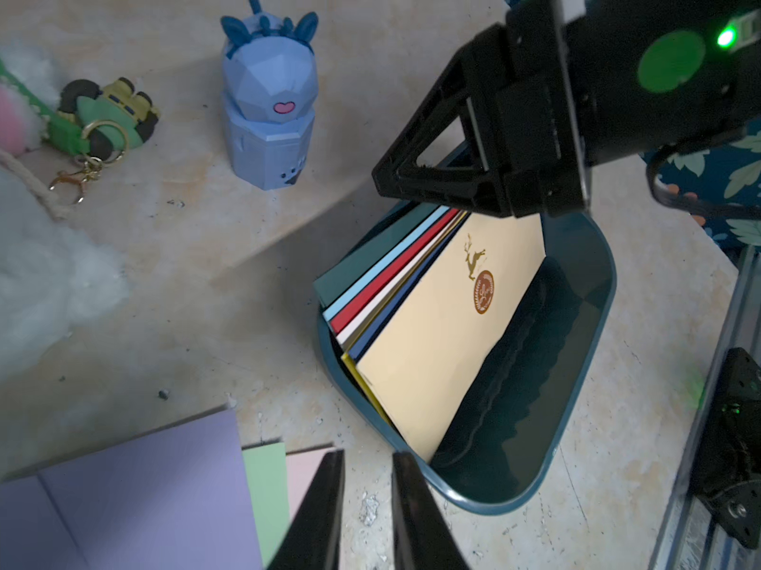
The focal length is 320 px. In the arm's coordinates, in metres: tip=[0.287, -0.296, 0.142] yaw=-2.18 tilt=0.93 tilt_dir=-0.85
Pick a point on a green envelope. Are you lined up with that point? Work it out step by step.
Green envelope: at (265, 460)
Going straight down, the gripper lands at: (373, 466)
Offset right in the image ≈ -0.028 m
Offset up in the image ≈ -0.004 m
Image right, in the arm's axes = (cos(yaw), sin(yaw)) = (cos(-2.18), sin(-2.18)) = (-0.572, -0.820)
Image up, in the arm's axes = (-sin(yaw), cos(yaw)) = (0.820, -0.572)
Move = offset right * image right + offset up * image up = -0.028 * (-0.572, -0.820) + (-0.004) * (0.820, -0.572) = (0.013, 0.025) m
Target = tip + move = (0.287, -0.296) + (0.013, 0.025) = (0.300, -0.271) m
Length of the move = sqrt(0.013^2 + 0.025^2) = 0.028 m
Lined up (within 0.02 m)? 0.028 >= 0.02, so no
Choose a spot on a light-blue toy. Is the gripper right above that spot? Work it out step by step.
Light-blue toy: at (268, 56)
Going straight down, the gripper lands at: (373, 466)
Offset right in the image ≈ -0.054 m
Offset up in the image ≈ 0.191 m
Image right, in the arm's axes = (cos(yaw), sin(yaw)) = (cos(-2.18), sin(-2.18)) = (-0.572, -0.820)
Image up, in the arm's axes = (-sin(yaw), cos(yaw)) = (0.820, -0.572)
Move = offset right * image right + offset up * image up = -0.054 * (-0.572, -0.820) + 0.191 * (0.820, -0.572) = (0.188, -0.065) m
Target = tip + move = (0.287, -0.296) + (0.188, -0.065) = (0.475, -0.361) m
Length of the move = sqrt(0.188^2 + (-0.065)^2) = 0.199 m
Lined up (within 0.02 m)? 0.199 >= 0.02, so no
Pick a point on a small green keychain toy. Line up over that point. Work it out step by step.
Small green keychain toy: at (103, 121)
Going straight down, the gripper lands at: (373, 466)
Offset right in the image ≈ -0.152 m
Offset up in the image ≈ 0.182 m
Image right, in the arm's axes = (cos(yaw), sin(yaw)) = (cos(-2.18), sin(-2.18)) = (-0.572, -0.820)
Image up, in the arm's axes = (-sin(yaw), cos(yaw)) = (0.820, -0.572)
Move = offset right * image right + offset up * image up = -0.152 * (-0.572, -0.820) + 0.182 * (0.820, -0.572) = (0.236, 0.021) m
Target = tip + move = (0.287, -0.296) + (0.236, 0.021) = (0.523, -0.275) m
Length of the move = sqrt(0.236^2 + 0.021^2) = 0.237 m
Already lined up (within 0.02 m)? 0.237 >= 0.02, so no
